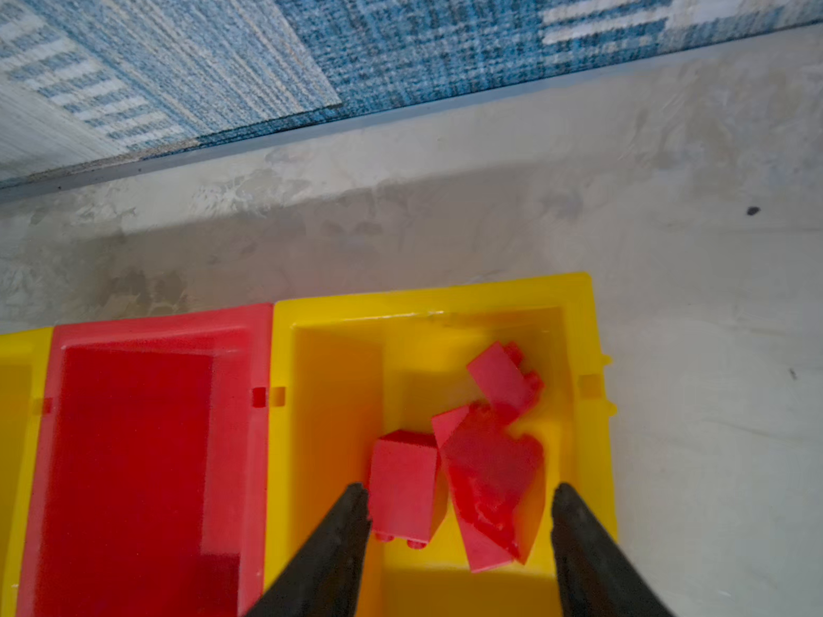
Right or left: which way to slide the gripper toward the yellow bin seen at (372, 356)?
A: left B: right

A: left

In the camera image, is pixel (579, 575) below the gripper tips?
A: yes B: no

A: yes

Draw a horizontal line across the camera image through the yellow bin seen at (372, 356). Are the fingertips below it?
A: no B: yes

B: yes

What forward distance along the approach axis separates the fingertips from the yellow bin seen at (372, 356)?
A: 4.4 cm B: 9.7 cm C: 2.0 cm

B: 9.7 cm

